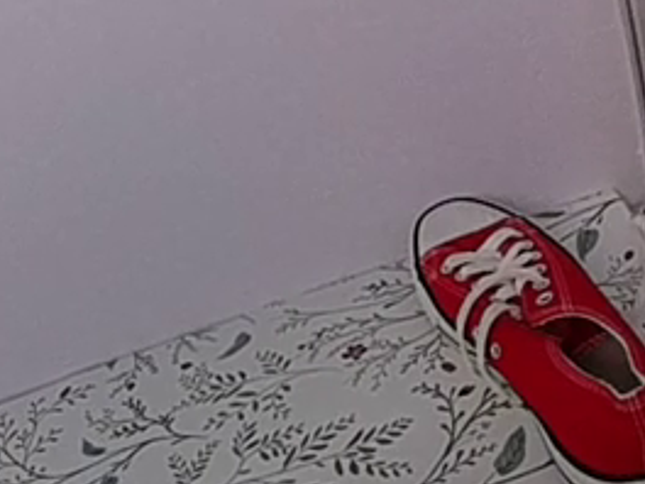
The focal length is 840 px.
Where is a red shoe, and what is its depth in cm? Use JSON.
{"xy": [499, 282], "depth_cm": 43.0}
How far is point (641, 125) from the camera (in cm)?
50.9
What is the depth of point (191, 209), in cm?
53.3
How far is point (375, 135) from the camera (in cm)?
50.7
